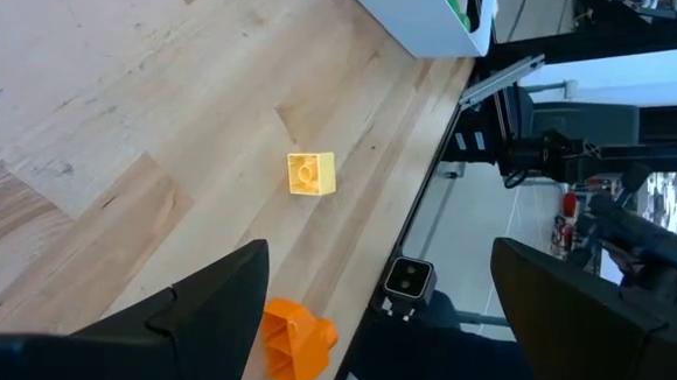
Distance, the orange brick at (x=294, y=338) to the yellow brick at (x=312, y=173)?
From the orange brick at (x=294, y=338) to the yellow brick at (x=312, y=173) it is 122 mm.
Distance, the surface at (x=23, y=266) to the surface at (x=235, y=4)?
From the surface at (x=23, y=266) to the surface at (x=235, y=4) it is 191 mm.
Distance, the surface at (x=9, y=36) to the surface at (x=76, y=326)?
From the surface at (x=9, y=36) to the surface at (x=76, y=326) it is 137 mm.
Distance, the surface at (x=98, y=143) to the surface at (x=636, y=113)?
From the surface at (x=98, y=143) to the surface at (x=636, y=113) it is 2764 mm.
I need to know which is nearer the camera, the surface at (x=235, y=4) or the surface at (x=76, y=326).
The surface at (x=235, y=4) and the surface at (x=76, y=326) differ in depth, and the closer of them is the surface at (x=76, y=326).
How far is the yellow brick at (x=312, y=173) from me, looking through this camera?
The yellow brick at (x=312, y=173) is at a depth of 290 mm.
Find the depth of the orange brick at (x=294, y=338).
The distance between the lens and the orange brick at (x=294, y=338) is 273 mm.
